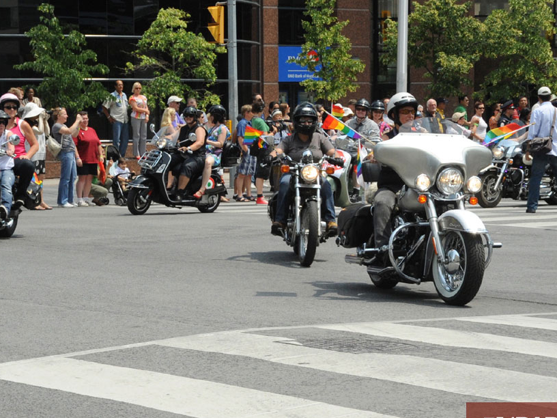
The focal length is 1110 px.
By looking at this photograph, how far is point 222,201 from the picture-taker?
21.9 m

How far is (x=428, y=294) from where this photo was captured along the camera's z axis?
9.70 metres

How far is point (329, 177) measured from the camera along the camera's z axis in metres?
12.5

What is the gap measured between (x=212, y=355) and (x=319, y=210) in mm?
4819

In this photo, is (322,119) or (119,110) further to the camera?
(119,110)

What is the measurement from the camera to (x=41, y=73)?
36148 mm

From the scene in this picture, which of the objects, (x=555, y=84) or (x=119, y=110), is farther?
(x=555, y=84)

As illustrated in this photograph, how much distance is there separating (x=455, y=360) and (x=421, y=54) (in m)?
38.2

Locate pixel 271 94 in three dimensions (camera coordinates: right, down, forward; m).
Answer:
(-0.29, -4.57, 44.14)

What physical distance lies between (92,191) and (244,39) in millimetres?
22616

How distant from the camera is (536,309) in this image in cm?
897

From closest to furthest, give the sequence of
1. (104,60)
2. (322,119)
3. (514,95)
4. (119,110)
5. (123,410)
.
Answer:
(123,410), (322,119), (119,110), (104,60), (514,95)

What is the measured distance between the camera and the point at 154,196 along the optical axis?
726 inches

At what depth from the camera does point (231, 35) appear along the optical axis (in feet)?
88.3

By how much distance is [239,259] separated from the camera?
482 inches

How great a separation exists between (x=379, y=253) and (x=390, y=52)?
34.0 meters

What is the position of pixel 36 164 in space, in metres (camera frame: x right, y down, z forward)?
(-3.45, -0.64, 15.64)

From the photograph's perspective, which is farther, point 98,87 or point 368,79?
point 368,79

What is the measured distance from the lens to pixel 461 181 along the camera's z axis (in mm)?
9042

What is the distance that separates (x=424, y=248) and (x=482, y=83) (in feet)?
125

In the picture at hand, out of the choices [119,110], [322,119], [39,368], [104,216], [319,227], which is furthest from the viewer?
[119,110]

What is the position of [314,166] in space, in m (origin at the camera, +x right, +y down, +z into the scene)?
(0.38, -0.45, 11.64)

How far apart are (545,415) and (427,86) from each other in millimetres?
40810
